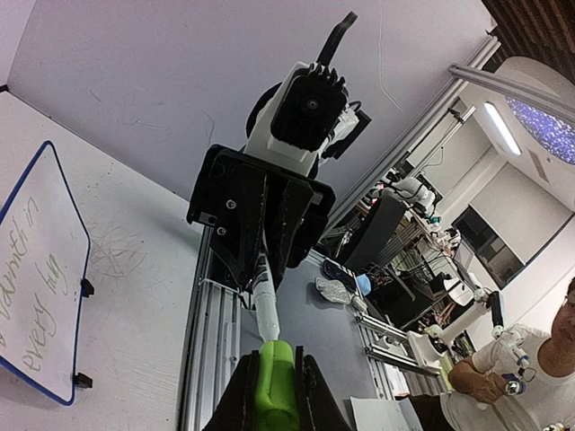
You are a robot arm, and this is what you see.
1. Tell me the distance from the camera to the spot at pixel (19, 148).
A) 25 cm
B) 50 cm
B) 50 cm
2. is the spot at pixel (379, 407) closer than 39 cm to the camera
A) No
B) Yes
A) No
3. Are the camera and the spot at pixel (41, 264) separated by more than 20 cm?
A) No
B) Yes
B) Yes
